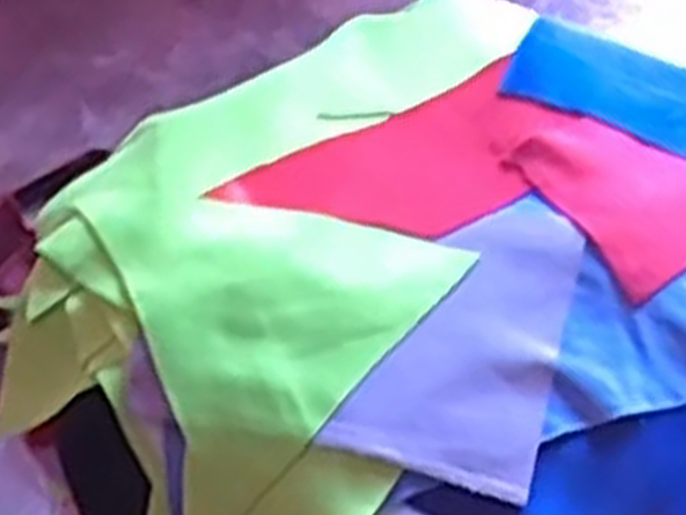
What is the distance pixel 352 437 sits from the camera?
1.633 feet

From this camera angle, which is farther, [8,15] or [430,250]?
[8,15]

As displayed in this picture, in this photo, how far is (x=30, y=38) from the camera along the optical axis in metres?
1.449

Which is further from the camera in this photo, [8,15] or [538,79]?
[8,15]

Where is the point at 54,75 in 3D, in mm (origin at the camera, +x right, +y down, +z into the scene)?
(-310, -196, 1456)

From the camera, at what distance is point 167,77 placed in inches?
58.26

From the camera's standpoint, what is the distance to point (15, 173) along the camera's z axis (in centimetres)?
141.0

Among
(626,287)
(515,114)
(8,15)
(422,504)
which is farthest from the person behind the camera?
(8,15)

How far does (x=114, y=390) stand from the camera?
0.521 metres

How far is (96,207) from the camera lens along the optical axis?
58.5 cm

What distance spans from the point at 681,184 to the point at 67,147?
987 mm

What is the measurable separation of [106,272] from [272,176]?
0.275 feet

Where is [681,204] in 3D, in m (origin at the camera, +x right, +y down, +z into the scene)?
(0.153, -0.024, 0.574)

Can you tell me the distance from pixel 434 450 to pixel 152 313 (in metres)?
0.129

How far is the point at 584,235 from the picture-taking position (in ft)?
1.803

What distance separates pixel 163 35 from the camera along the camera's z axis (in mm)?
1642

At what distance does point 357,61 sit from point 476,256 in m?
0.144

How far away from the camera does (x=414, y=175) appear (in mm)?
585

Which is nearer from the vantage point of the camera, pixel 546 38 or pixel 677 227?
pixel 677 227

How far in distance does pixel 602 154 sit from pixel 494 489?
0.586 feet

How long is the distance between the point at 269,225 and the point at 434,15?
0.579 feet

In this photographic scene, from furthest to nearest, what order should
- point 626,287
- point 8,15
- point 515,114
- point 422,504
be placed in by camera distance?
point 8,15 > point 515,114 > point 626,287 > point 422,504

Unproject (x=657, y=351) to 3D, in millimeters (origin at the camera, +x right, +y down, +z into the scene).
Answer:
(133, 39, 535)
